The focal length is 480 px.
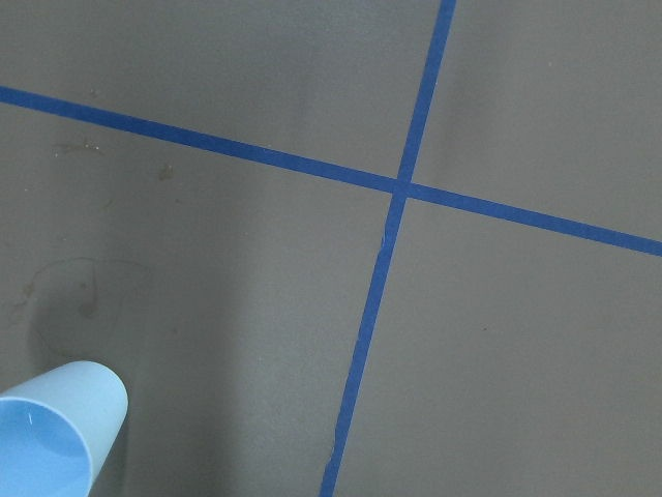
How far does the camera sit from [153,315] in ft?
1.058

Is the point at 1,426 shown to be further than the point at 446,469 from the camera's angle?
No

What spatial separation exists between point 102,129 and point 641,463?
0.454 m

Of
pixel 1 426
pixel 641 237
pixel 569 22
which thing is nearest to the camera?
pixel 1 426

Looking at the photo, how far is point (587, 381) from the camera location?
13.69 inches

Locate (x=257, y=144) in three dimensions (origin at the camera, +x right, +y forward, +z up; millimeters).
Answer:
(-48, 312, 67)

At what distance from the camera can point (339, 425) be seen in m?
0.341

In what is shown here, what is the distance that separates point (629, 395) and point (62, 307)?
40.7 centimetres

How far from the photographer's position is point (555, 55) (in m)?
0.316

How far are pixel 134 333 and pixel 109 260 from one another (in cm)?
5.3

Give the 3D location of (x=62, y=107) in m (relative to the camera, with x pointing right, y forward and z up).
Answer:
(-0.170, 0.302, 0.089)

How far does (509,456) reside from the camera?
1.154 feet

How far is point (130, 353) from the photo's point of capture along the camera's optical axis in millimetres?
325

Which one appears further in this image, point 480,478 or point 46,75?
point 480,478

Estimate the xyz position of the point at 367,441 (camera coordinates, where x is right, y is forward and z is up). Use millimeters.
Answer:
(26, 344, -140)

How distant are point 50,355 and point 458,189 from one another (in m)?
0.299

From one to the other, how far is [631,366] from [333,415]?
0.725 feet

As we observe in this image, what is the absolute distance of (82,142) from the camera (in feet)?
1.003

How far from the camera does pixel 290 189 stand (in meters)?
0.317

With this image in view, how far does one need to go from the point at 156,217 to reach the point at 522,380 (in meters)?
0.280

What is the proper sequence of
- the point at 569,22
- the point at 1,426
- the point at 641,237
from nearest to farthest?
1. the point at 1,426
2. the point at 569,22
3. the point at 641,237

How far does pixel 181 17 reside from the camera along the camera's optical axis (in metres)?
0.300
